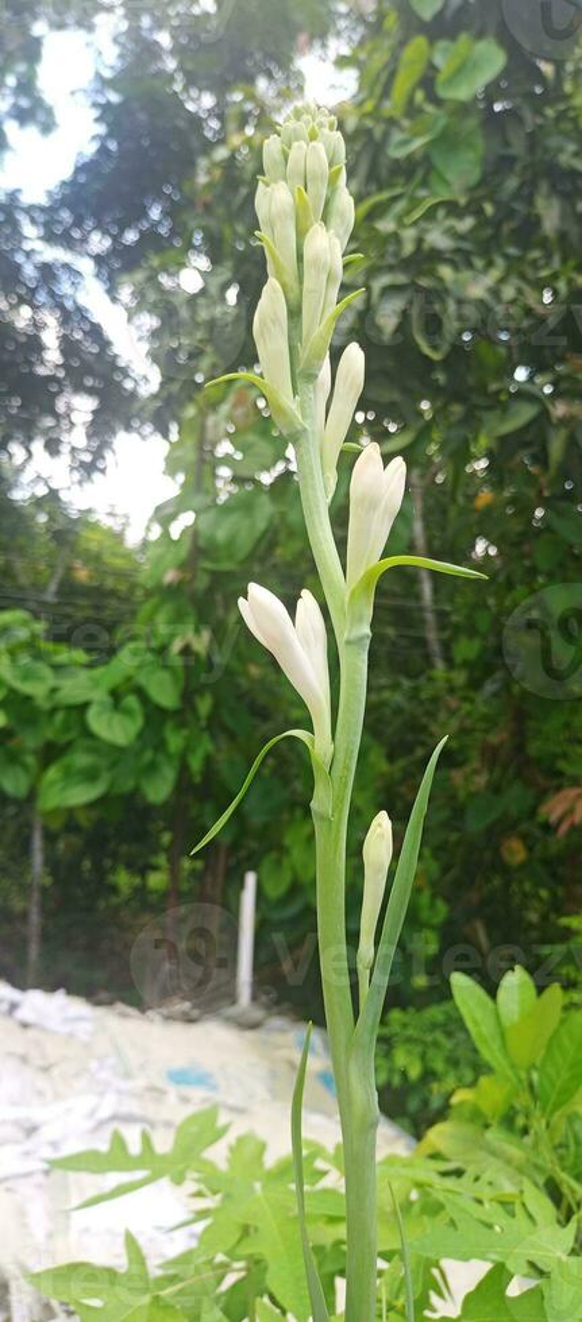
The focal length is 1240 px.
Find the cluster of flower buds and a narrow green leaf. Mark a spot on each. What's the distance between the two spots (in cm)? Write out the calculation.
Cluster of flower buds: pixel (311, 317), depth ≈ 41.9 cm
Narrow green leaf: pixel (396, 911), depth ≈ 36.5 cm
Gap across the image ≈ 19.1 cm
Depth gap = 41.9 - 36.5 = 5.4 cm
Distance = √(gap across the image² + depth gap²) = √(19.1² + 5.4²) = 19.8 cm
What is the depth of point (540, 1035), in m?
0.552
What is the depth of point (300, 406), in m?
0.421
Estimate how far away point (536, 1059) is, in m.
0.559
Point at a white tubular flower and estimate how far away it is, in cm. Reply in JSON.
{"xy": [296, 652], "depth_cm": 39.2}
